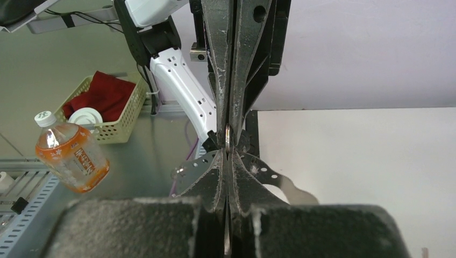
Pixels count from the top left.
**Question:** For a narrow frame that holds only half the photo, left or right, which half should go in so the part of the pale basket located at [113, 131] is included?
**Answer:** left

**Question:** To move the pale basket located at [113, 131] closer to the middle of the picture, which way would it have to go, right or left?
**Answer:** right

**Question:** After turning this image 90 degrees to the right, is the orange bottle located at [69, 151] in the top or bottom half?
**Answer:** top

